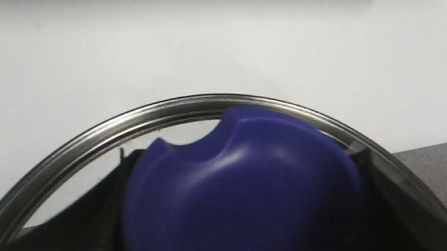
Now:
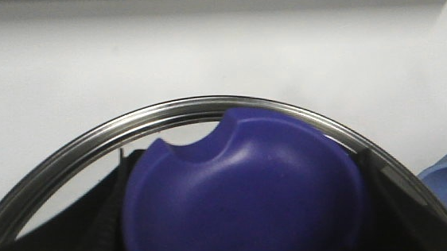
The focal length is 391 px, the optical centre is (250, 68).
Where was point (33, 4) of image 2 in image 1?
out of view
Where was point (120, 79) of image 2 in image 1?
[45, 57]
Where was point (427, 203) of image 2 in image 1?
on the gripper
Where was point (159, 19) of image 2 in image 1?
out of view
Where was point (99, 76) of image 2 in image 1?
[21, 53]
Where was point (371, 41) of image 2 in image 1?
[310, 22]
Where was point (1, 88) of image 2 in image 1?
out of view
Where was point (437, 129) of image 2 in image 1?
[372, 108]
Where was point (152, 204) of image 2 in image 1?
on the gripper
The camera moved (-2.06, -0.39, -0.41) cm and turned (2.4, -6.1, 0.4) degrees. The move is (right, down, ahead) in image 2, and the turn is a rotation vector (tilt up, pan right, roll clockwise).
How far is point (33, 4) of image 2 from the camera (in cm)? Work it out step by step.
In image 1: out of view, so can't triangulate
Depth ≈ 32.9 cm
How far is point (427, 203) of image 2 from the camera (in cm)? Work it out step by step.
In image 1: it moves with the camera, so can't triangulate
Depth ≈ 16.4 cm
